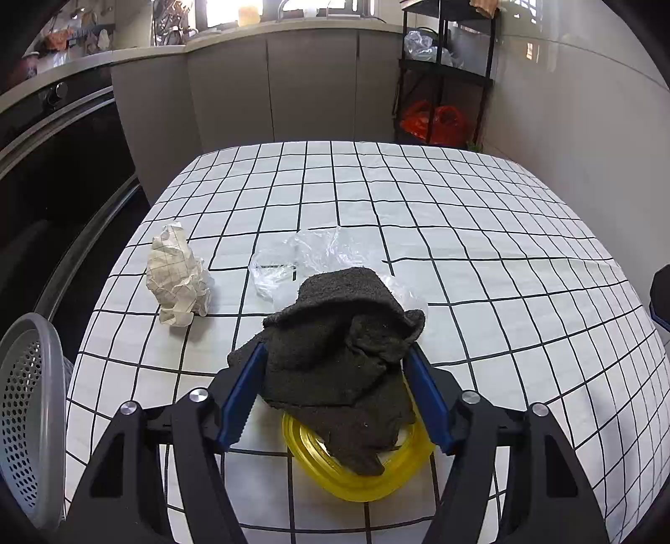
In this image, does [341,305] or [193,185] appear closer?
[341,305]

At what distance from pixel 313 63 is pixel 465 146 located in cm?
66.2

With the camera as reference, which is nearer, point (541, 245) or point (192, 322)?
point (192, 322)

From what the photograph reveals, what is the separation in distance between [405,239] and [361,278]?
13.9 cm

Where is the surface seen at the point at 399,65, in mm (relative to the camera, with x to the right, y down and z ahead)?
(245, -823, 708)

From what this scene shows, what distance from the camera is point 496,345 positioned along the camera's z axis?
15.4cm

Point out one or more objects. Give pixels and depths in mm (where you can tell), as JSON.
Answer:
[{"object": "clear plastic bag", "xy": [310, 255]}, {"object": "worktop", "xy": [461, 251], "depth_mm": 218}, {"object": "dark grey rag", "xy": [344, 343], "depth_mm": 107}]

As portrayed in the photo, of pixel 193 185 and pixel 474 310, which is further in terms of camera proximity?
pixel 193 185

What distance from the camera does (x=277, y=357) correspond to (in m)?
0.11

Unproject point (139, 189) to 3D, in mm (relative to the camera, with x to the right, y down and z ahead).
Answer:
(-589, -271, 569)

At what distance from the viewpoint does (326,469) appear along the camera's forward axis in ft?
0.33

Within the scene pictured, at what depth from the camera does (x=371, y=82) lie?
805 millimetres

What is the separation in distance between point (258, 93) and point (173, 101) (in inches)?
13.96

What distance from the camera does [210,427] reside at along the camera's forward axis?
0.06m

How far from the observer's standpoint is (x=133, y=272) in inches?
7.95

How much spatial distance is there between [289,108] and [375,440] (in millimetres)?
1127

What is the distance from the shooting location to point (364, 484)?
95 millimetres

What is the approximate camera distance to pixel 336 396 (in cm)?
10.9
